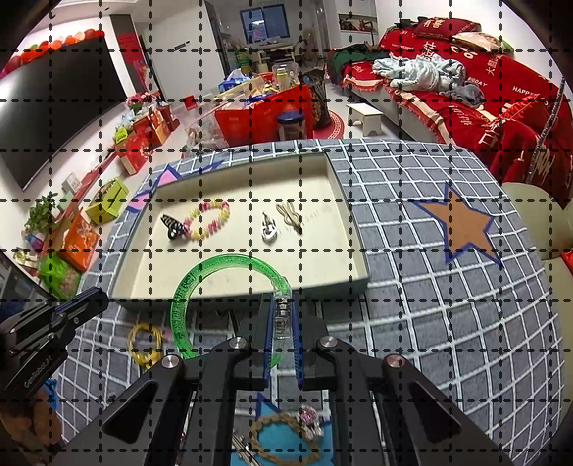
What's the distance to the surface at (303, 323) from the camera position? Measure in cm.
8.7cm
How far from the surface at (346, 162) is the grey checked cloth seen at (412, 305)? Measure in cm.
25.4cm
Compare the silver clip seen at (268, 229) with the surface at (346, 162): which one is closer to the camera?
the silver clip seen at (268, 229)
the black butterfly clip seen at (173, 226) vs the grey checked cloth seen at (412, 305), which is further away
the black butterfly clip
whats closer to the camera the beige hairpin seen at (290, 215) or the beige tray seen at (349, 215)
the beige tray
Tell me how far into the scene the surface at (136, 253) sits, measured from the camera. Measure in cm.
27.0cm
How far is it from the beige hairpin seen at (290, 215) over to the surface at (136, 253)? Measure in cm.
22.5cm
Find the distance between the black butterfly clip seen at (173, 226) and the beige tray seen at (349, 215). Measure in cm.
22.3cm
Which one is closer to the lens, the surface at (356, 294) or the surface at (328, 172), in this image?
the surface at (356, 294)
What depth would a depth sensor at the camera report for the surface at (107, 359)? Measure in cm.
18.7cm
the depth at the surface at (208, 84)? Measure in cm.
344.1cm
